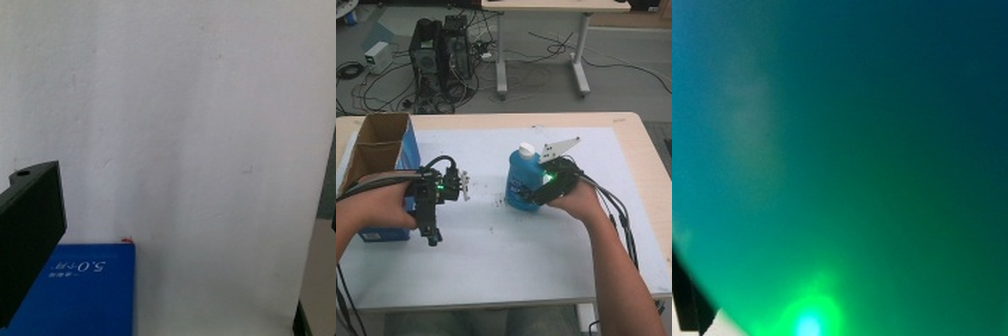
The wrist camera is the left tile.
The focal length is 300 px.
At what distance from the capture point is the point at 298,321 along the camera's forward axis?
27.1cm

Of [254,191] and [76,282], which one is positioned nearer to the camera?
[76,282]

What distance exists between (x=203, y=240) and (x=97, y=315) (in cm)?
10.0

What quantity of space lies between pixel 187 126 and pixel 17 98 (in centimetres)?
11.0

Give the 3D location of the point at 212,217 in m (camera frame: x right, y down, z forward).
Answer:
(0.033, 0.037, 0.229)

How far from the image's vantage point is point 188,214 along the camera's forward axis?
8.91 inches

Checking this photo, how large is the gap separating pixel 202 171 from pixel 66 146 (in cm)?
9.5

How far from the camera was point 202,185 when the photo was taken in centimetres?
22.0

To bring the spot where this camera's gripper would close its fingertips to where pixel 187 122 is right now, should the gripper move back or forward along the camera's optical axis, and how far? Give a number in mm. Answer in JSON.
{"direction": "forward", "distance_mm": 92}

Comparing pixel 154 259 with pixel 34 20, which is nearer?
pixel 34 20

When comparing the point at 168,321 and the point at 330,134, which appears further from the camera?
the point at 168,321

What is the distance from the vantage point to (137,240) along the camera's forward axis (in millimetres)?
229

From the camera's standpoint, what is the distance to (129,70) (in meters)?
0.192

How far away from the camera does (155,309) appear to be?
0.822 ft

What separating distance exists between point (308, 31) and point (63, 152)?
0.179 meters

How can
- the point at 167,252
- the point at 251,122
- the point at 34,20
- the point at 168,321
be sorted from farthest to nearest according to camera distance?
the point at 168,321 → the point at 167,252 → the point at 251,122 → the point at 34,20

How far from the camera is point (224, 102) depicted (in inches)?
8.00

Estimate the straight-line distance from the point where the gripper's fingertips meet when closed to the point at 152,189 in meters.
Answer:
0.107

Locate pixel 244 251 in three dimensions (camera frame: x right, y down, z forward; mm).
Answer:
(61, 66, 240)

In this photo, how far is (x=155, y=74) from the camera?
19.4cm

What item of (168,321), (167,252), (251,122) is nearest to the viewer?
(251,122)

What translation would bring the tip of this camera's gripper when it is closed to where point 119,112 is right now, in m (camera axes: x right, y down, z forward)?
(-0.043, -0.044, 0.086)

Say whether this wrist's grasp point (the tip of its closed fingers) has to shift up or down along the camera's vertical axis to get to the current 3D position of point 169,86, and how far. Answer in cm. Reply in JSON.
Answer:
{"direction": "up", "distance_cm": 6.1}

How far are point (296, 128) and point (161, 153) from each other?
0.316 feet

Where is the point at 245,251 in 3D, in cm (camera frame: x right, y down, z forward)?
(6.2, 6.6, 24.0)

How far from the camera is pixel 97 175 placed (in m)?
0.212

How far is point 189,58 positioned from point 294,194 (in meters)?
0.127
